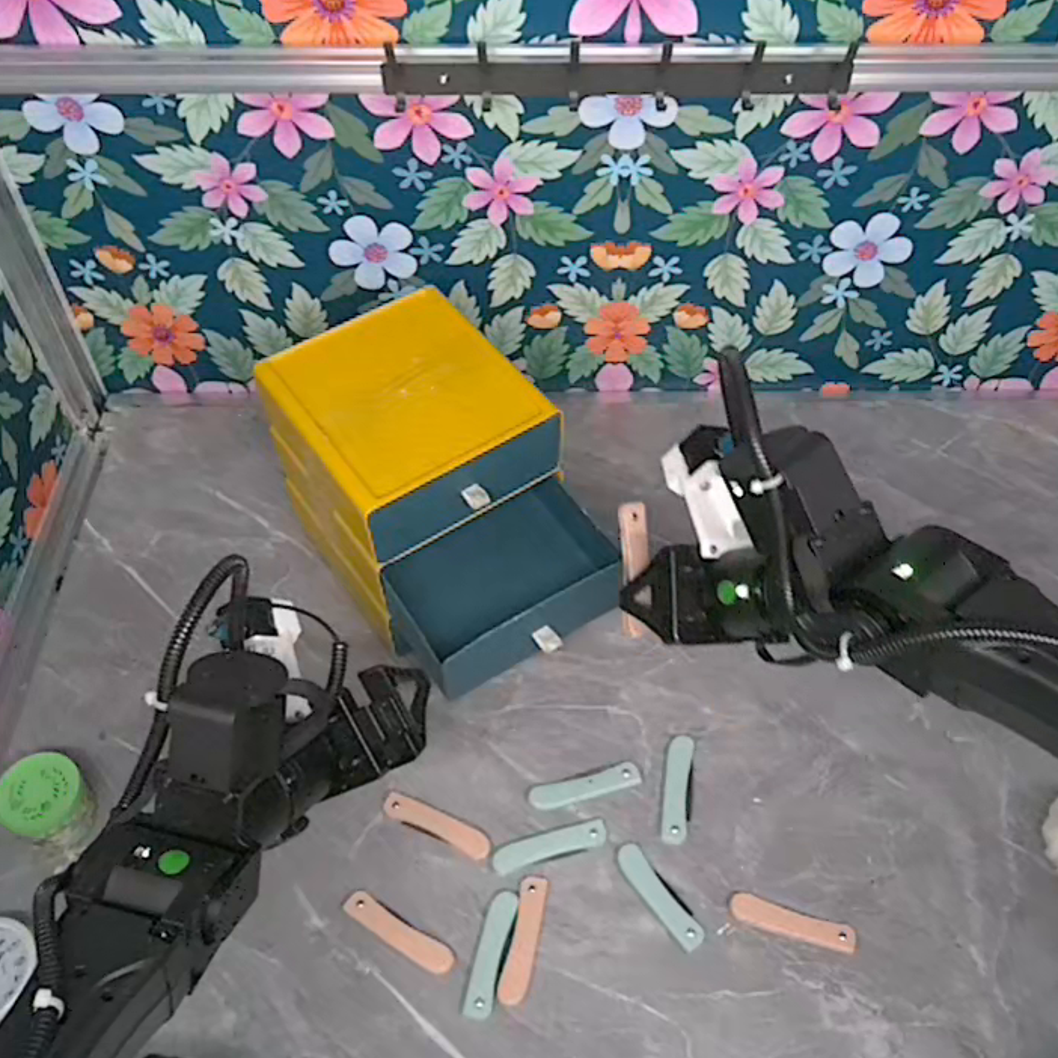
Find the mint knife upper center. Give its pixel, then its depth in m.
(626, 776), 0.940 m
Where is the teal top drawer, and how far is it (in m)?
(449, 499), 0.887 m
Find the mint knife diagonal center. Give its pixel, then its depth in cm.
(680, 920), 86.6 cm
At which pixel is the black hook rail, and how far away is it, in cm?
(758, 77), 93.1 cm
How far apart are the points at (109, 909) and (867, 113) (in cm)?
87.6
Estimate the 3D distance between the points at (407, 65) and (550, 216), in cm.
20.8
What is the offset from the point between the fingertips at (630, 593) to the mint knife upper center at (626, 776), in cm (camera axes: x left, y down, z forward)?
-0.4, 16.7, 12.3
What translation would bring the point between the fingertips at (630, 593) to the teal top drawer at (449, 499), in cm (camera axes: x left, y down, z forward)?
14.1, -6.9, 7.0
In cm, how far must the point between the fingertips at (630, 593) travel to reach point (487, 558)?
16.2
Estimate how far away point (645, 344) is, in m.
1.21
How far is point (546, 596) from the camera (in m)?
0.89
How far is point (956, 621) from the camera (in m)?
0.56
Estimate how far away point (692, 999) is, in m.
0.83
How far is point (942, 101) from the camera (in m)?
0.99
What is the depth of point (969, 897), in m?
0.88
